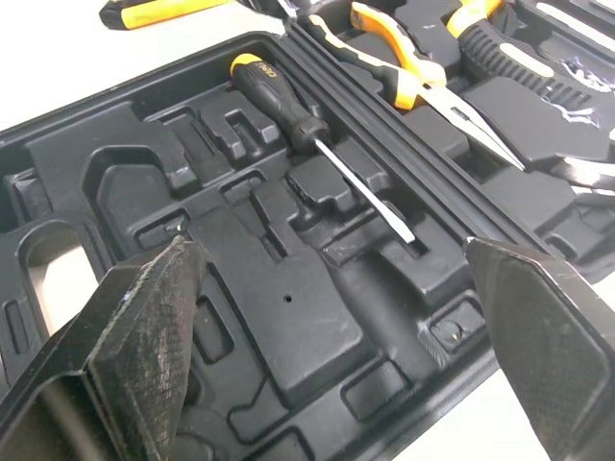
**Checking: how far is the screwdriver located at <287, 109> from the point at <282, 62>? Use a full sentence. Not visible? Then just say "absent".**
The actual distance between the screwdriver located at <287, 109> and the point at <282, 62> is close to 4.0 centimeters.

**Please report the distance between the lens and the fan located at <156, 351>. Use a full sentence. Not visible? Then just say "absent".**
absent

